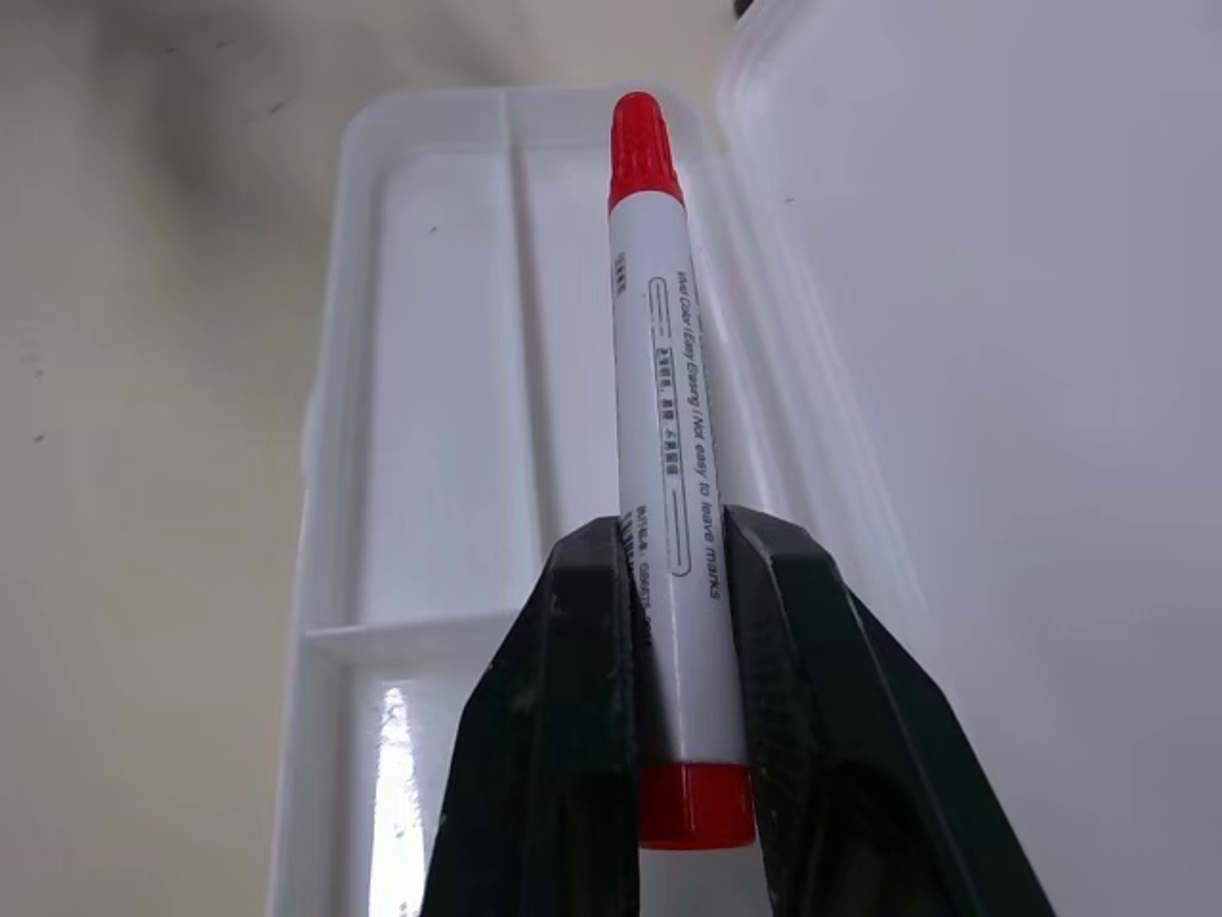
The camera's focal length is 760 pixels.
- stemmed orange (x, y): No stemmed orange in view.
